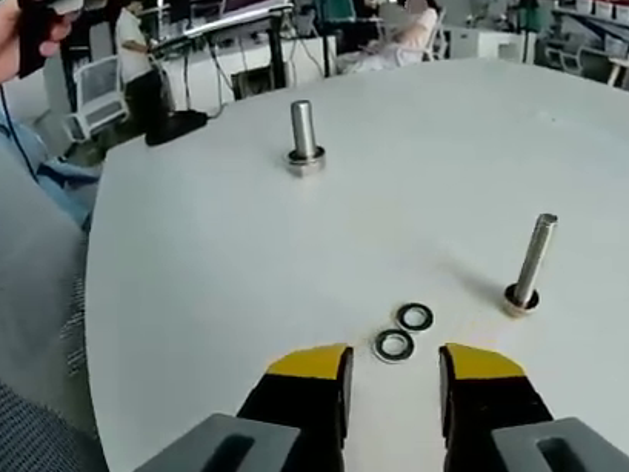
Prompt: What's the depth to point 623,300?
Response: about 11.9 cm

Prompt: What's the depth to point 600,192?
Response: about 19.9 cm

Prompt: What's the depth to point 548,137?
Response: about 29.9 cm

